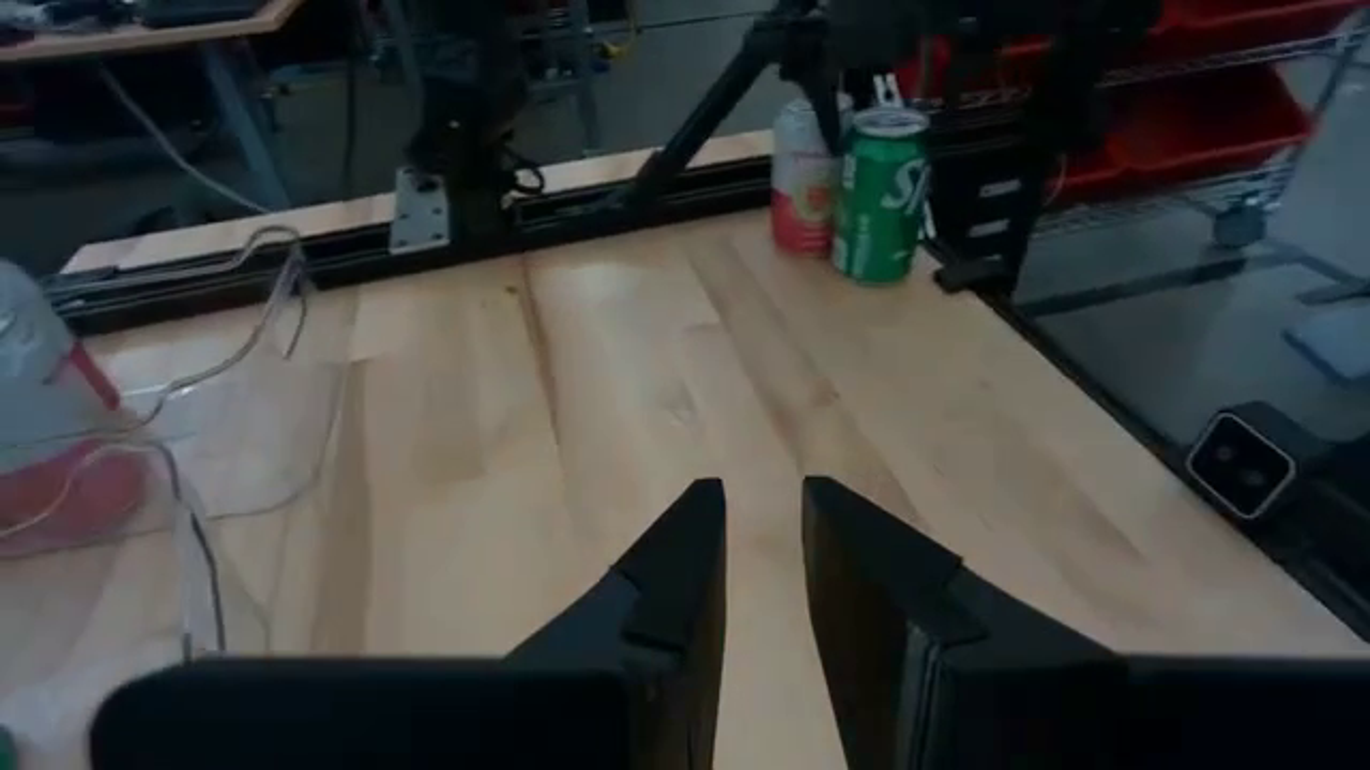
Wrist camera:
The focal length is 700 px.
### Along whichever side is longest, how long is the silver-white can at (803, 182) in cm? Answer in a sentence.
I'd put the silver-white can at (803, 182) at 12.4 cm.

### Along whichever side is longest, how long is the green can at (878, 193) in cm? Answer in a sentence.
I'd put the green can at (878, 193) at 13.2 cm.

### Give your best guess for how wide the silver-white can at (803, 182) is. Measure in cm. Tell me briefly.
roughly 4.9 cm

### depth of the green can at (878, 193)
Measure in cm. Tell me briefly.
50.4 cm.

